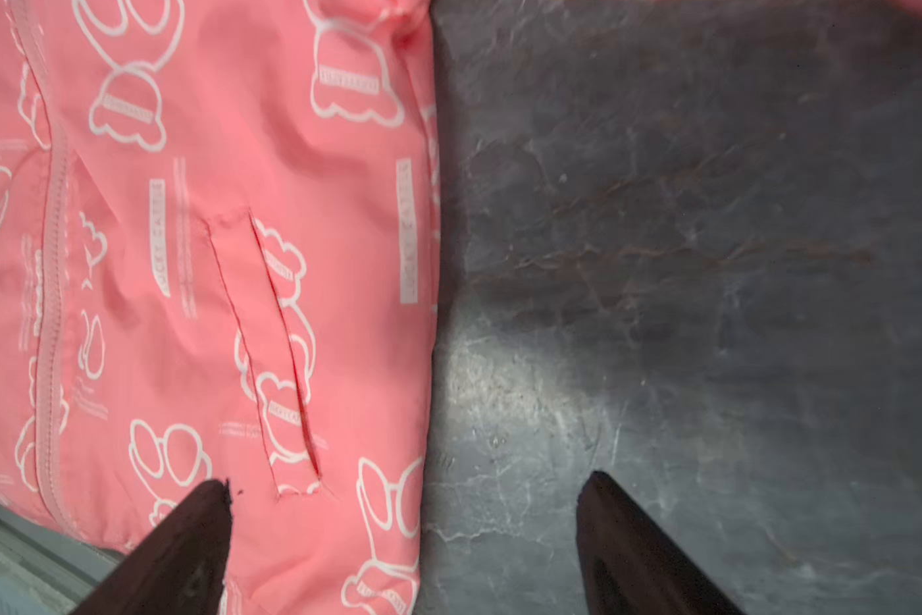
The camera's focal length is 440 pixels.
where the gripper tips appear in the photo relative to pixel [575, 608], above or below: Above.
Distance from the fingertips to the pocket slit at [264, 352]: 0.09 m.
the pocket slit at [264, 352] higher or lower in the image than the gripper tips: Higher.
